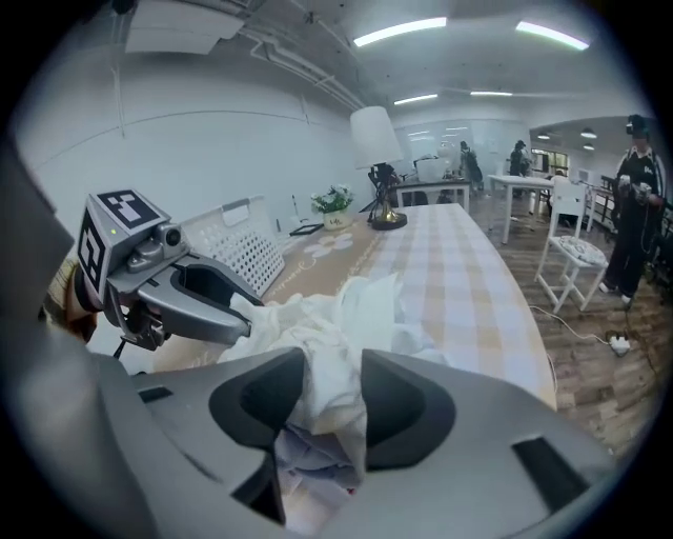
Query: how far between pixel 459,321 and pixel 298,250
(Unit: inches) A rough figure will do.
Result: 20
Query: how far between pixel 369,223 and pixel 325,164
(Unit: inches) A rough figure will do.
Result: 103
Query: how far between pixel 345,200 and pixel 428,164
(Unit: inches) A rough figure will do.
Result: 63
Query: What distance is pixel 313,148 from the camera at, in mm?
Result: 2271
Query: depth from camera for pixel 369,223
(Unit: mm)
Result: 608
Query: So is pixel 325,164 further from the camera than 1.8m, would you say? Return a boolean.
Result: True
